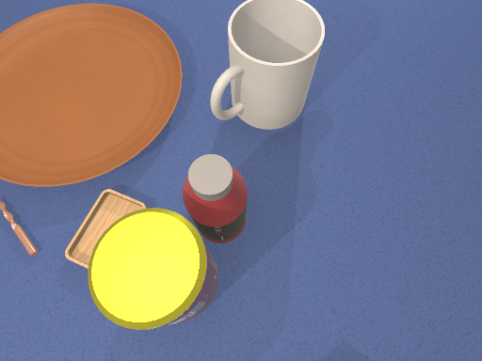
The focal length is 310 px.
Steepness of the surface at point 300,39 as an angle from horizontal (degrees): 90 degrees
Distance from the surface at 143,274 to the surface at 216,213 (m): 0.065 m
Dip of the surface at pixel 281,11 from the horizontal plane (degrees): 90 degrees
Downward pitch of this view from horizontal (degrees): 68 degrees
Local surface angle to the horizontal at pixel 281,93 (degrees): 90 degrees
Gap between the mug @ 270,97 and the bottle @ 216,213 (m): 0.067 m
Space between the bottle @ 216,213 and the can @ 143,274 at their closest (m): 0.007 m
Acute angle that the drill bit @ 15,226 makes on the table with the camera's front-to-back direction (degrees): 42 degrees
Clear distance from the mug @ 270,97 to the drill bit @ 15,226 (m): 0.216 m
